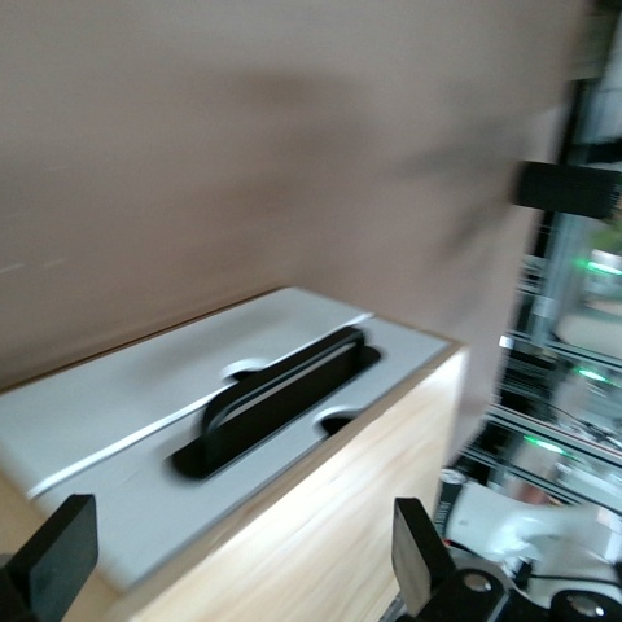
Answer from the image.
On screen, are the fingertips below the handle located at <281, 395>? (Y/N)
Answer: Y.
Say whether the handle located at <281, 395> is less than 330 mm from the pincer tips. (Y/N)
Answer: Y.
